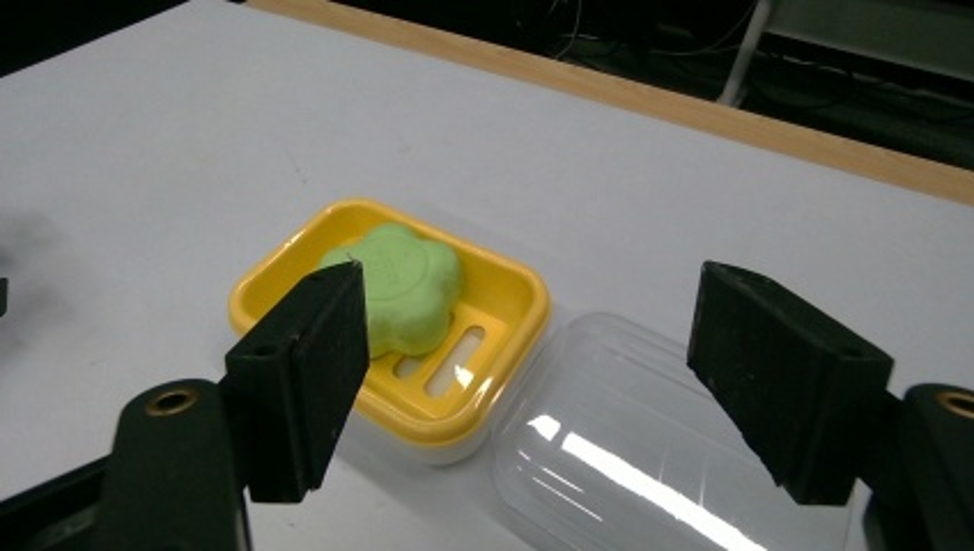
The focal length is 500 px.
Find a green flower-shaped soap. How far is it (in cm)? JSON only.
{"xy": [403, 285], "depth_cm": 21.0}
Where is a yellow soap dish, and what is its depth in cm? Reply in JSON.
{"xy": [522, 290], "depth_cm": 22.8}
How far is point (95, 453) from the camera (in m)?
0.214
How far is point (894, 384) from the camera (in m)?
0.224
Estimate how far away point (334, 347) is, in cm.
8.0
